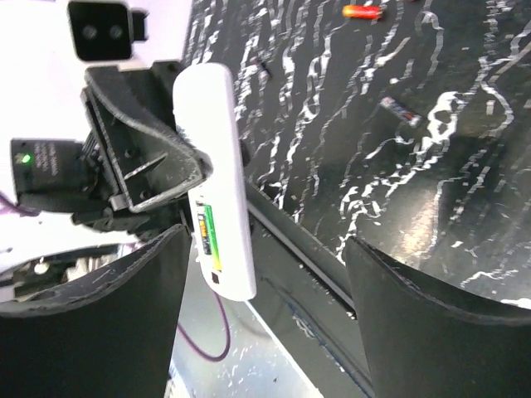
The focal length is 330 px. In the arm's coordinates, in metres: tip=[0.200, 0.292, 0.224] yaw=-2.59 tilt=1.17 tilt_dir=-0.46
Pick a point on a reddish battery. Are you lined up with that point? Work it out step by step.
Reddish battery: pixel (351, 12)
Spot straight below the gripper: (455, 227)
Gap right in the image ≈ -0.087 m
Gap up in the image ≈ 0.224 m
Image right, in the arm's axes = (cos(yaw), sin(yaw)) = (cos(-2.59), sin(-2.59)) = (-0.852, -0.524)
Image up, in the arm's axes = (-sin(yaw), cos(yaw)) = (0.524, -0.852)
Move = gap right · image right + gap up · image up = -0.087 · (-0.852, -0.524) + 0.224 · (0.524, -0.852) = (0.192, -0.145) m
Target = tip + move = (0.200, 0.292) + (0.192, -0.145) = (0.392, 0.147) m
Length of the move = √(0.192² + (-0.145)²) = 0.241 m
Lined up (within 0.02 m)? 0.241 ≥ 0.02, so no
